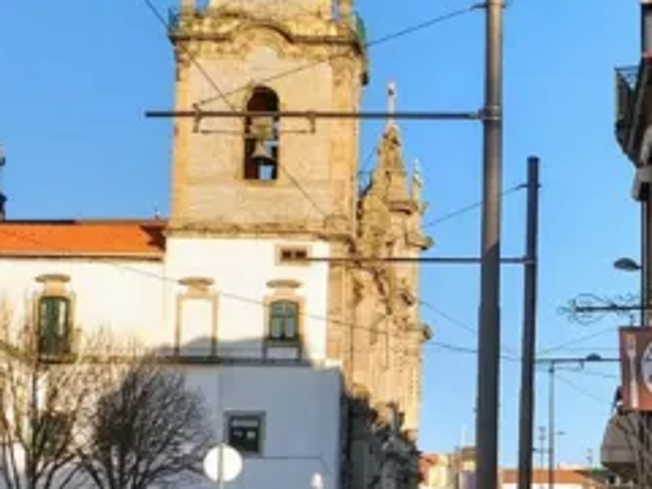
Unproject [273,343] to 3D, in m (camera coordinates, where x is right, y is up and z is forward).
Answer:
(-1.98, -3.79, 63.79)

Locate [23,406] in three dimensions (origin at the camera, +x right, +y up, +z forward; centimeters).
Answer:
(-917, -497, 5193)

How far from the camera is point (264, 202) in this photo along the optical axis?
212 ft

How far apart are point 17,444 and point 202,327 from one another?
486 inches

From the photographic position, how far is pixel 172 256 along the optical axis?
65118mm

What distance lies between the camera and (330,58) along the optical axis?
63356mm

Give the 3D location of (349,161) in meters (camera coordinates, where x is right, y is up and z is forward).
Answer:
(0.95, 3.23, 65.81)

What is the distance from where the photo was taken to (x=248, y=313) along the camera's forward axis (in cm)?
6397

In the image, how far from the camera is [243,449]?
63009 millimetres

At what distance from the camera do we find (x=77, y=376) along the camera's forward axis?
5351 cm

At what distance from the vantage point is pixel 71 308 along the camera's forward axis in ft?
215

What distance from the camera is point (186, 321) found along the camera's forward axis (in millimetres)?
64422

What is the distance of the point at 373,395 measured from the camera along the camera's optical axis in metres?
76.8
